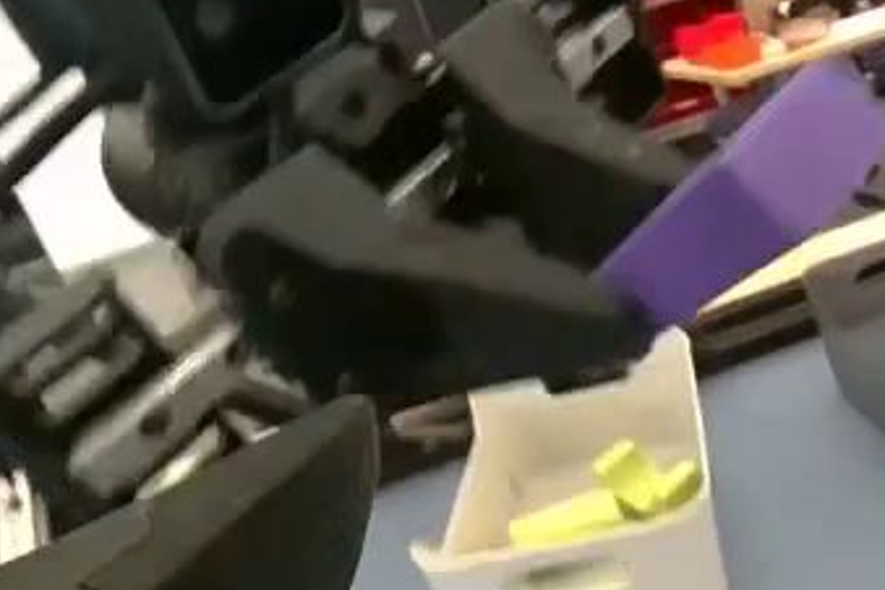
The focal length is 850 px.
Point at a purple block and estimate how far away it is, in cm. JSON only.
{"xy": [766, 191], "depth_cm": 10.1}
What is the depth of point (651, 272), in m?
0.126
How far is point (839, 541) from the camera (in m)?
0.416
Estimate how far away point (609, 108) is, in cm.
23.6
